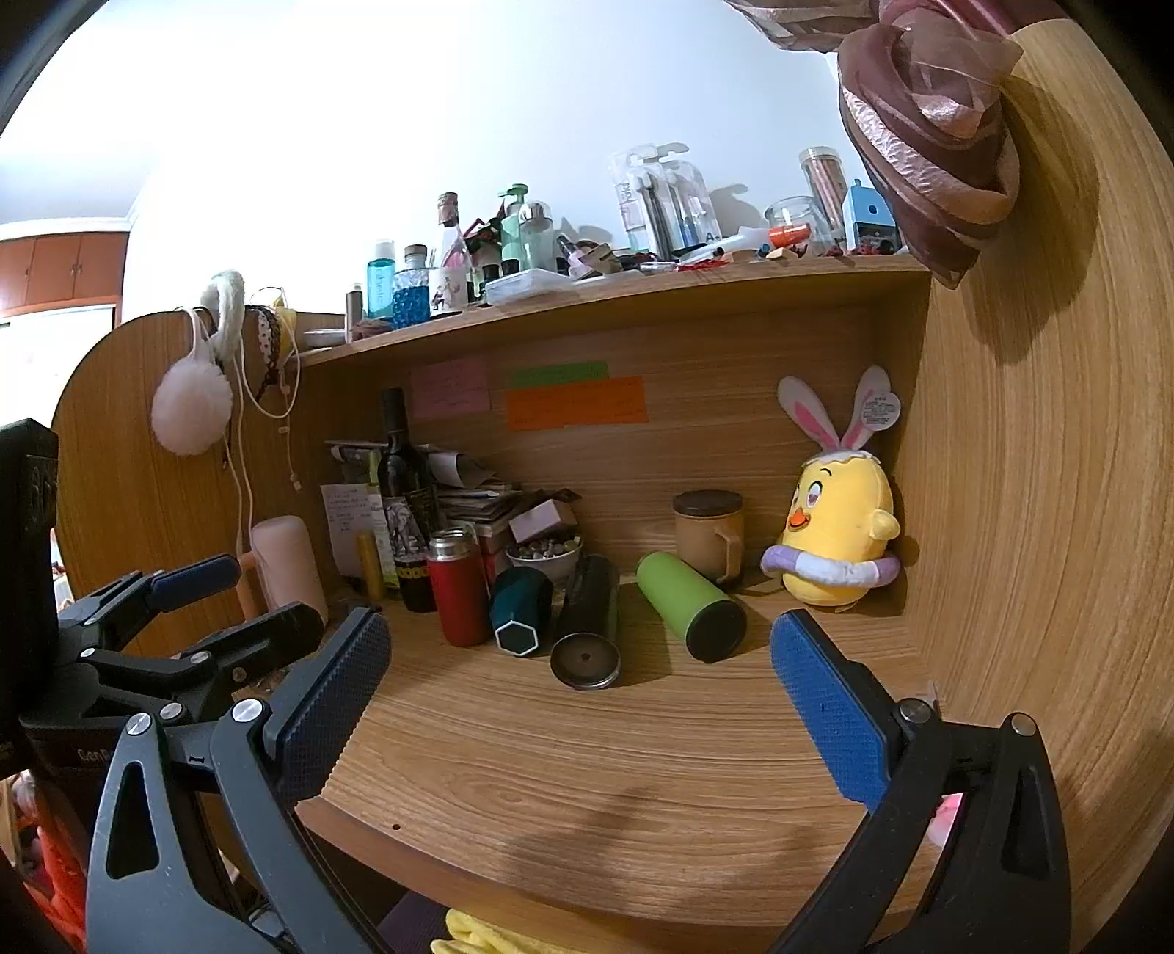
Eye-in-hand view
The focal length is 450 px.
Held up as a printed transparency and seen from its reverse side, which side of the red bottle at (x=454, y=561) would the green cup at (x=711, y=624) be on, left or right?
left
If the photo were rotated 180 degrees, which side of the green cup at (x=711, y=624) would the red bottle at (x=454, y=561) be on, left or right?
right
